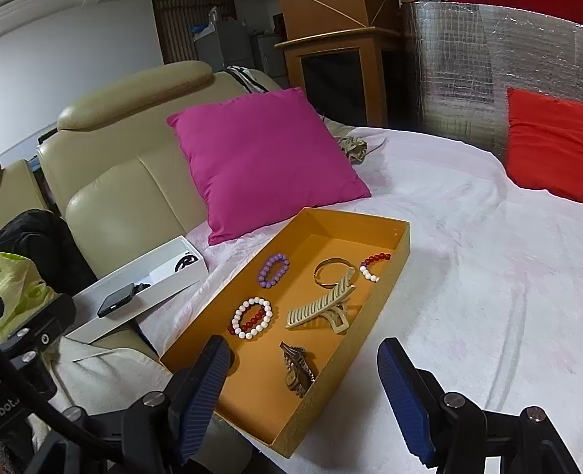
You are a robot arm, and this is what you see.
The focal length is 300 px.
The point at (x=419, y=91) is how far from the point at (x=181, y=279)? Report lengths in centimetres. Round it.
111

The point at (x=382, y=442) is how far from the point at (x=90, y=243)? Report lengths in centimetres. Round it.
70

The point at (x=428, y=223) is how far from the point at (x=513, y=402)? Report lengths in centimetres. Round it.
38

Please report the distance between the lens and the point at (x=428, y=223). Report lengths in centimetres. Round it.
54

